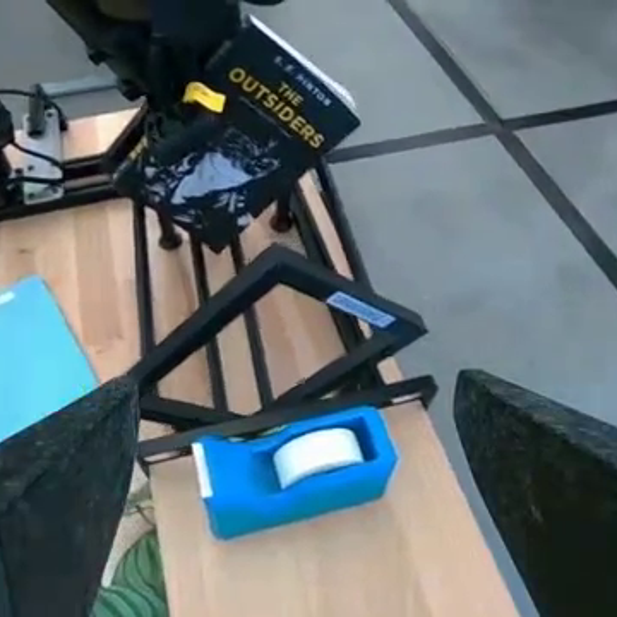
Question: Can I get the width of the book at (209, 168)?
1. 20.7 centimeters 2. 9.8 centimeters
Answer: 1

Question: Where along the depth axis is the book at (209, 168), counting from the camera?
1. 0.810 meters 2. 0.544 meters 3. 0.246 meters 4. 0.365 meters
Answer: 2

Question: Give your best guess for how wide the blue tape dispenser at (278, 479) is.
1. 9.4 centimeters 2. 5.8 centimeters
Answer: 2

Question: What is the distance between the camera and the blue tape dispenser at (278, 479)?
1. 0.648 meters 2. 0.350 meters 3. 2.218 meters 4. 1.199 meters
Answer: 2

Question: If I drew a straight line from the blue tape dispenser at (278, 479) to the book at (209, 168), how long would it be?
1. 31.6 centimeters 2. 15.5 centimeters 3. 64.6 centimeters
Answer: 1

